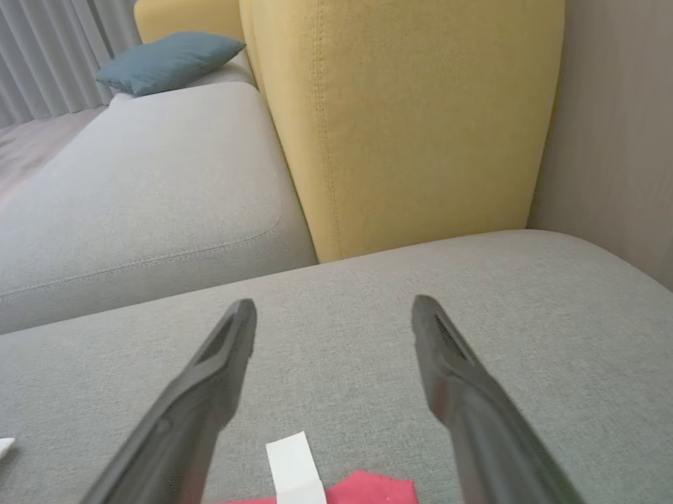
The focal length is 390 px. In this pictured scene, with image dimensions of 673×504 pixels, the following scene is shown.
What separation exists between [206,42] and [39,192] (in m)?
1.06

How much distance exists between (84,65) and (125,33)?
416 millimetres

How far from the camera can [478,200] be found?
510mm

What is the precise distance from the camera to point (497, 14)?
399mm

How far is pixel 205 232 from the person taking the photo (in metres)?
0.55

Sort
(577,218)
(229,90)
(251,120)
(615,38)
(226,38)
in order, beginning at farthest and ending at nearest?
(226,38), (229,90), (251,120), (577,218), (615,38)

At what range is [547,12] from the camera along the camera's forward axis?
0.41 m

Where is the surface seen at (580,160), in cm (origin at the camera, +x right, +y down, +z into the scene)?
(29.1, -10.9, 47.2)

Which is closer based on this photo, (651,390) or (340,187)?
(651,390)

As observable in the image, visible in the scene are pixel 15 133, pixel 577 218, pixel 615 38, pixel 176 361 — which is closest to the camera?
pixel 176 361

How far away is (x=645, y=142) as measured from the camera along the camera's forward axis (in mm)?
390

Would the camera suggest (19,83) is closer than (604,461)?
No

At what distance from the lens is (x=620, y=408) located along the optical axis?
0.776ft

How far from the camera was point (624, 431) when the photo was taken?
223 millimetres

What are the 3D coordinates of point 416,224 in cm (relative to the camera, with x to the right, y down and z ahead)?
(10.3, -3.5, 50.8)

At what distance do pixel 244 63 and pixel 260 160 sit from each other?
1170mm

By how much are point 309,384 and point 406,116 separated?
0.30 metres

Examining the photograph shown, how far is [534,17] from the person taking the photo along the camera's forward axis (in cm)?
41.0

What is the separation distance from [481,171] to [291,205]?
0.29 meters

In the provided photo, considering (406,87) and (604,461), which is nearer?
(604,461)

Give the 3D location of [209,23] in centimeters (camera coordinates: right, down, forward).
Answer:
(-75.7, -135.9, 237.0)

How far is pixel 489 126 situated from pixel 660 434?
0.35 metres

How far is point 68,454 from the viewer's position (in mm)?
237
